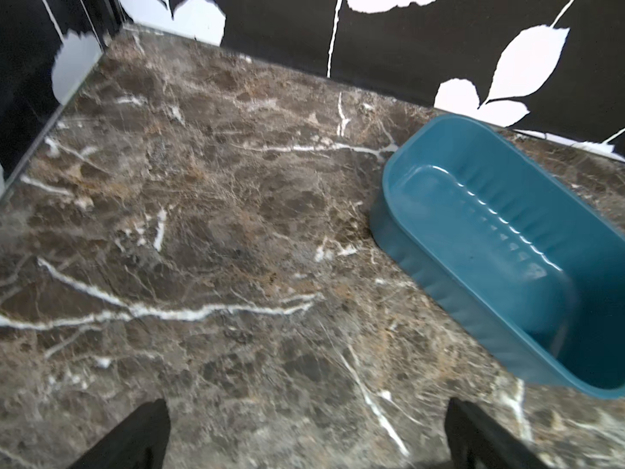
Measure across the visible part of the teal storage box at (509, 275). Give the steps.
Real size ~ 16.6 cm
Opposite edges: (464, 327), (578, 198)
Size in pixels = sqrt((578 - 464)**2 + (327 - 198)**2) = 172 px
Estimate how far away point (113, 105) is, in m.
0.30
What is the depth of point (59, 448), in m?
0.19
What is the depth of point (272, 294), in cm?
25.6
